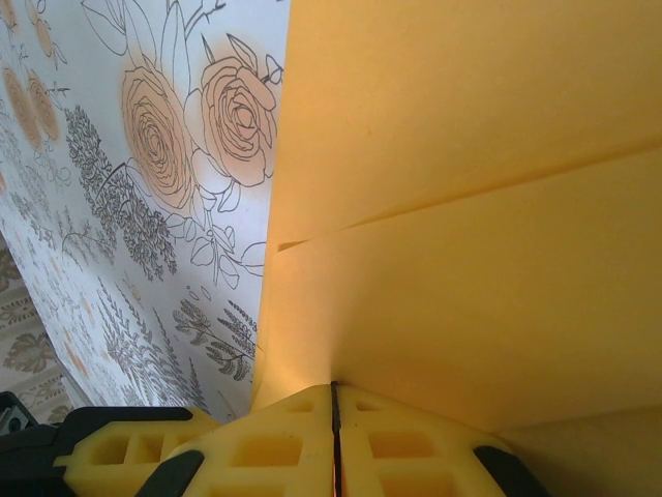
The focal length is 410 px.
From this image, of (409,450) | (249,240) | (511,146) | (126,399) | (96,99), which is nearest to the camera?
(511,146)

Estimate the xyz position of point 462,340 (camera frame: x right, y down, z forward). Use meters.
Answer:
(0.020, 0.014, 0.063)

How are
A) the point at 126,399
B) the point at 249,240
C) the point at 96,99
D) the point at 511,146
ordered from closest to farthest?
the point at 511,146 → the point at 249,240 → the point at 96,99 → the point at 126,399

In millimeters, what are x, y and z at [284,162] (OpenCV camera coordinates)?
(-9, -16, 77)

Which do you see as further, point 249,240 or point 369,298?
point 249,240

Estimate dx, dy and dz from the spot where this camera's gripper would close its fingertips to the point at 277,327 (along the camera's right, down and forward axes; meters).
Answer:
(-0.015, -0.016, 0.007)

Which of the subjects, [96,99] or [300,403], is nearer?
[300,403]

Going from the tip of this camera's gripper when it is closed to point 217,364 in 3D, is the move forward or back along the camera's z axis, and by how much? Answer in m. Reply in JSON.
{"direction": "forward", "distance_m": 0.048}

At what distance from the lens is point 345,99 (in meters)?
0.062

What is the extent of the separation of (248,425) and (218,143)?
0.059m

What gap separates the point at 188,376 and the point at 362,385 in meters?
0.111

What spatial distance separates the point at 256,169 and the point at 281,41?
26 mm

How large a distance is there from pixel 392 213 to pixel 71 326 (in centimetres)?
39.0

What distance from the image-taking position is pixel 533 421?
0.059m

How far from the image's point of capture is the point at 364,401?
3.13 inches

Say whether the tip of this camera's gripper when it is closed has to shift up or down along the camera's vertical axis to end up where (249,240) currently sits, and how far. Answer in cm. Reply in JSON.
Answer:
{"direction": "up", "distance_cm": 3.7}

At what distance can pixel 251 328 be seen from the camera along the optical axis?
11.2cm

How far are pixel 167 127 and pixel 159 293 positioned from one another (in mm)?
75

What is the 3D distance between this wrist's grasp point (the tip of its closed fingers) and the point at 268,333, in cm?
2.6

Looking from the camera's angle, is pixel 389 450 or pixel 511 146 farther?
pixel 389 450

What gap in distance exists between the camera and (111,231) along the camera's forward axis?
0.565ft

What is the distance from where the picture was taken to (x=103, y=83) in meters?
0.122

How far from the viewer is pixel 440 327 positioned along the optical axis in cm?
6.5

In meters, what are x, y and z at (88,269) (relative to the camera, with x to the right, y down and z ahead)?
(-0.141, 0.012, 0.230)

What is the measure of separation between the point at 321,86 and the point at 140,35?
62 mm

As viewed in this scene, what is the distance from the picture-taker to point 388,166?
2.40 inches

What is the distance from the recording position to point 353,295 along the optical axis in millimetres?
77
